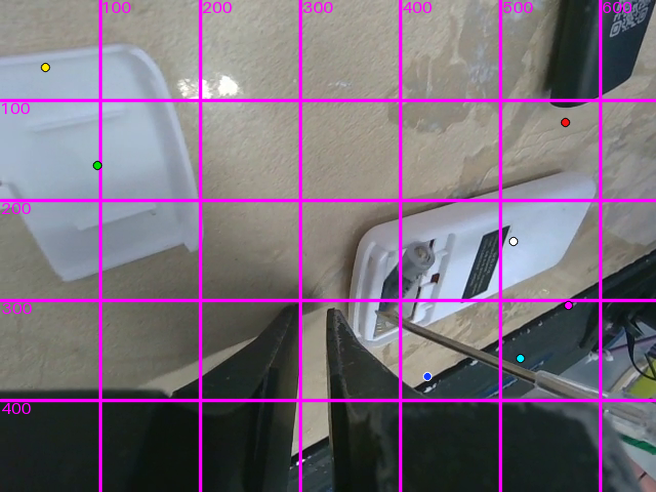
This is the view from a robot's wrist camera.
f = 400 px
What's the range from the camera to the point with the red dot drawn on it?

In camera coordinates, the point with the red dot drawn on it has a depth of 175 millimeters.

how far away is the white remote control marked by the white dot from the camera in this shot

The distance from the camera to the white remote control marked by the white dot is 173 millimeters.

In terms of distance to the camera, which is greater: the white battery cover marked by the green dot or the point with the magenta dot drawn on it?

Of the two, the white battery cover marked by the green dot and the point with the magenta dot drawn on it, the farther is the point with the magenta dot drawn on it.

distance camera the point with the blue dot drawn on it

The distance from the camera to the point with the blue dot drawn on it is 253 millimeters.

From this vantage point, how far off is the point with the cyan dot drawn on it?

The z-distance from the camera to the point with the cyan dot drawn on it is 318 millimeters.

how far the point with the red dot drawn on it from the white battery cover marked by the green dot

In the real scene, the point with the red dot drawn on it and the white battery cover marked by the green dot are separated by 182 millimeters, point to point.

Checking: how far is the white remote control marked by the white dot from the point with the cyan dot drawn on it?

Measured in 3D, the distance from the white remote control marked by the white dot to the point with the cyan dot drawn on it is 185 millimeters.

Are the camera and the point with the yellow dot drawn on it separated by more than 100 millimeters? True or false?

False.

